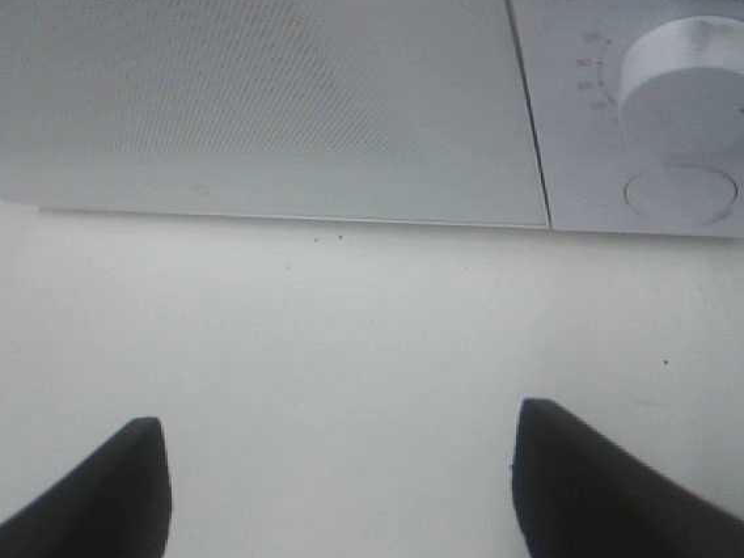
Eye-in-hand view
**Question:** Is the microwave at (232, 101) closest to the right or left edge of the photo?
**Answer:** Left.

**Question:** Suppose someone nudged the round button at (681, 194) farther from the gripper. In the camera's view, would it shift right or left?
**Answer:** Right.

